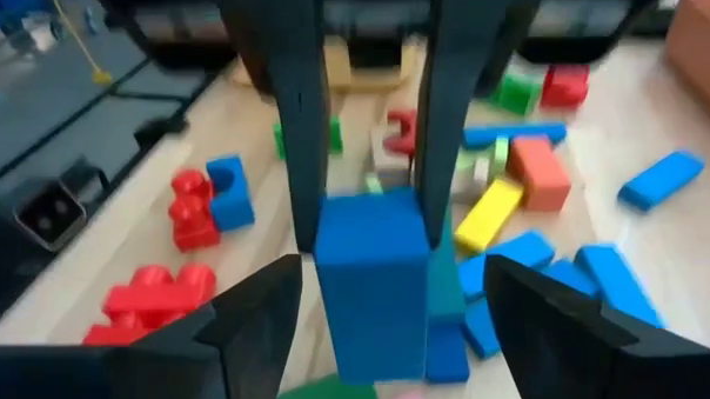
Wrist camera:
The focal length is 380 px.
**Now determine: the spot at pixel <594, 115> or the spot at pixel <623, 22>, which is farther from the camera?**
spot at pixel <594, 115>

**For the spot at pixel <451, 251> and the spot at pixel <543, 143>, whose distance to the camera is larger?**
spot at pixel <543, 143>

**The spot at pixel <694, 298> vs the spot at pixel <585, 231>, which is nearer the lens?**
spot at pixel <694, 298>

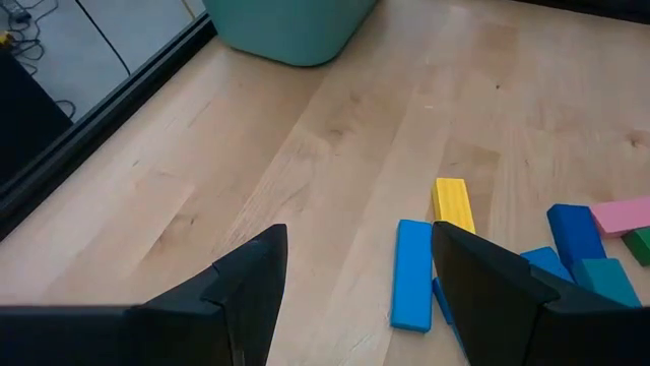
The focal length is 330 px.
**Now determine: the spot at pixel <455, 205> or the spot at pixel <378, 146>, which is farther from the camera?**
spot at pixel <378, 146>

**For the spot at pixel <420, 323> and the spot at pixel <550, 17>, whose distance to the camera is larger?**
spot at pixel <550, 17>

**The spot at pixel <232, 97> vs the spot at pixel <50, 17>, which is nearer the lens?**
spot at pixel <232, 97>

